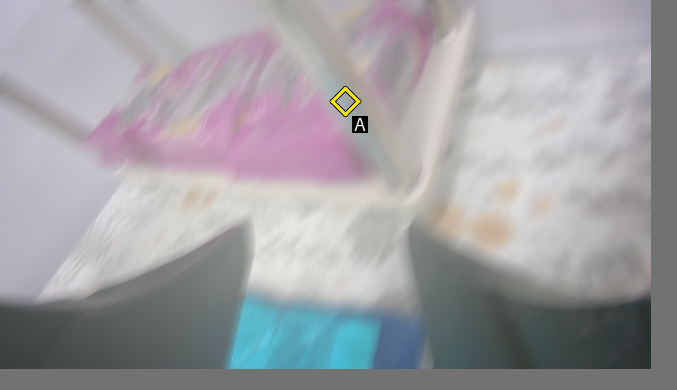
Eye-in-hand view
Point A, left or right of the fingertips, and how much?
For point A: 9 mm right.

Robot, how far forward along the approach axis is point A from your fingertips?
61 mm ahead.

